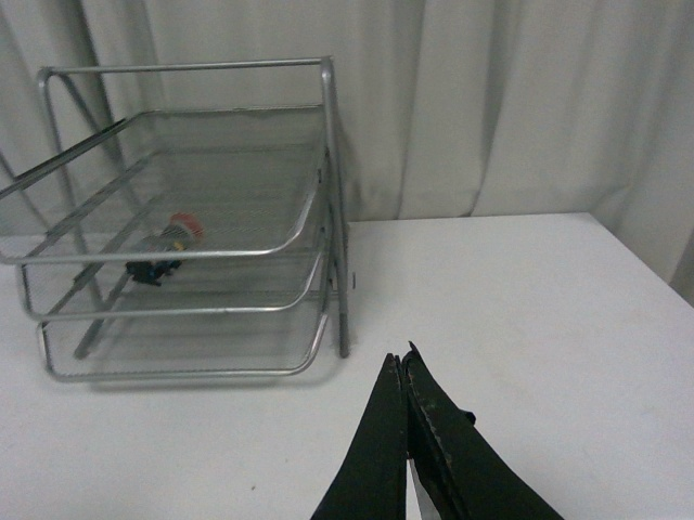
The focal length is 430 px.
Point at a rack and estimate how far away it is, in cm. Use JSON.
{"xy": [181, 254], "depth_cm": 30.8}
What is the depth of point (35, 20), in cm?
49.9
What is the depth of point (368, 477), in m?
0.064
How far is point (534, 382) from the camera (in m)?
0.407
